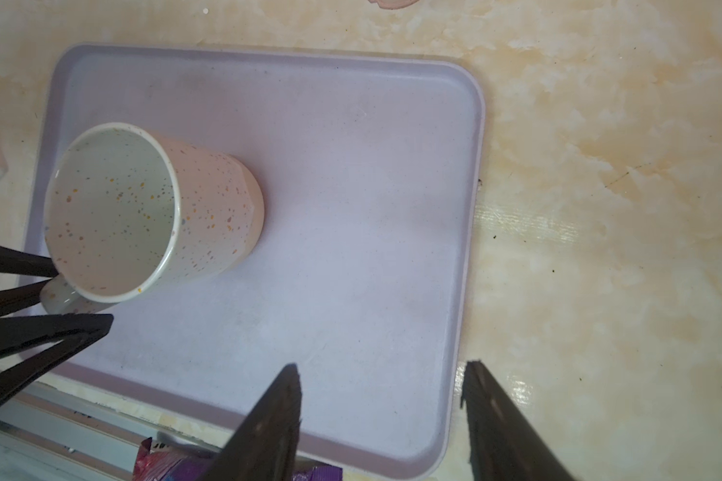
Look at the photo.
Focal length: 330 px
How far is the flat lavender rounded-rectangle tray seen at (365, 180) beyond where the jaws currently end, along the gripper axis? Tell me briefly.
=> Roughly 16.2 cm.
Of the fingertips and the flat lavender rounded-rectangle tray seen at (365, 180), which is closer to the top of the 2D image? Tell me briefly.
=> The flat lavender rounded-rectangle tray seen at (365, 180) is closer to the top edge than the fingertips.
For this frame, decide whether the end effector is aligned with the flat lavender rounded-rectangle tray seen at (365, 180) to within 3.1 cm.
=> Yes.
